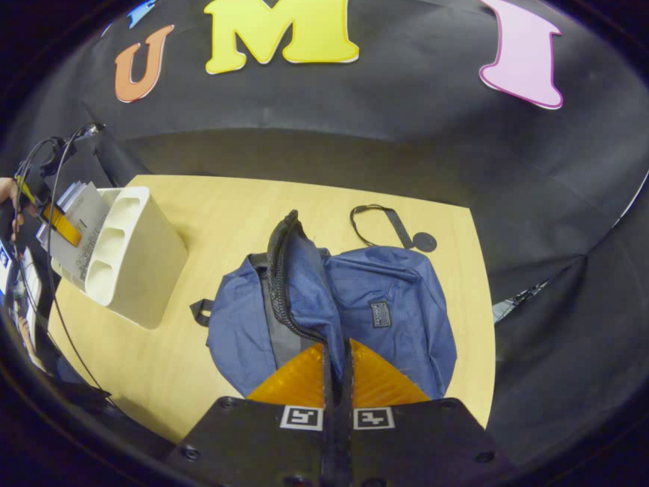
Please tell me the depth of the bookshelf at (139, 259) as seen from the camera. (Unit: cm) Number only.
32.3

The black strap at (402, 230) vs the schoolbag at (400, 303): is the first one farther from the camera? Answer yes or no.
Yes

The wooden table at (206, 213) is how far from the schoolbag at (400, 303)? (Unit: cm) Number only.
52.7

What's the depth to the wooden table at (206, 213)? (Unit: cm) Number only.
59.4

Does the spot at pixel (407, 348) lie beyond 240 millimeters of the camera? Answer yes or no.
Yes

